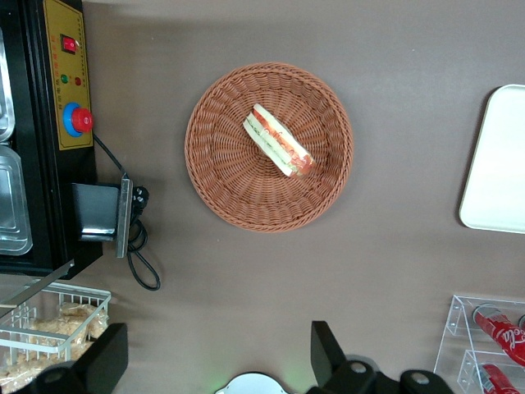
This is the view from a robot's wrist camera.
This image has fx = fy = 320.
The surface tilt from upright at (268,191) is 85°.
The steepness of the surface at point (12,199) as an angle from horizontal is 9°.
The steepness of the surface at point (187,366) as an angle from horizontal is 0°.
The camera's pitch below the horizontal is 76°.
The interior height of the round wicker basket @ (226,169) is 4.4 cm.
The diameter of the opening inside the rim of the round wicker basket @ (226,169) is 27.4 cm.
